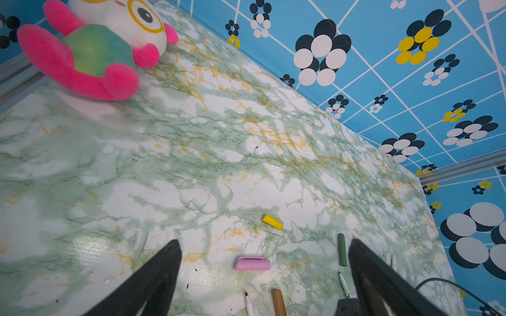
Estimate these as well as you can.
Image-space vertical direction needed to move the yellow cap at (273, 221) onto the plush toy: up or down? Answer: up
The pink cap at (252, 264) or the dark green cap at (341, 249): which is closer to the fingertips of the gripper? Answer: the pink cap
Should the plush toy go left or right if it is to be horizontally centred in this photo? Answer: right
